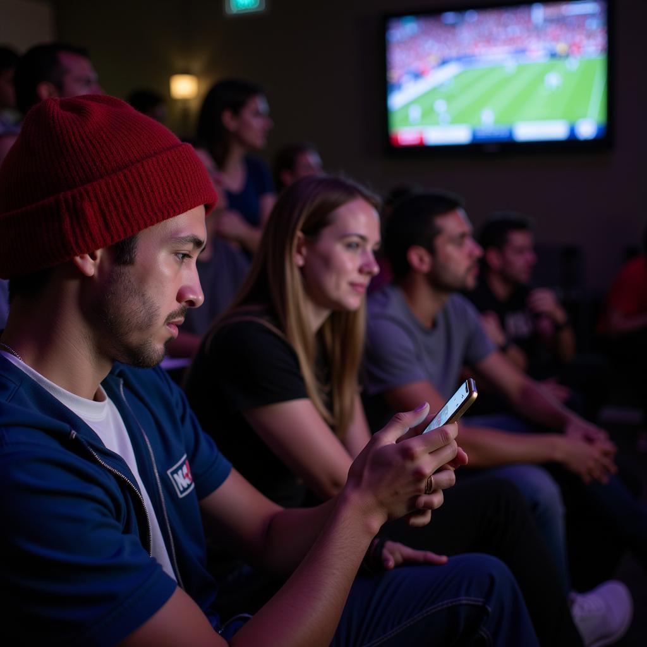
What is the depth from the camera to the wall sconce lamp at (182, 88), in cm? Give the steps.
Opposite edges: (169, 86), (198, 86)
True span across the line of sight ≈ 25.3 cm
Span in pixels = 198 - 169 = 29 px
Focal length ≈ 730 px
Depth = focal length · true span / span in pixels = 730 · 25.3 / 29 = 636.9 cm
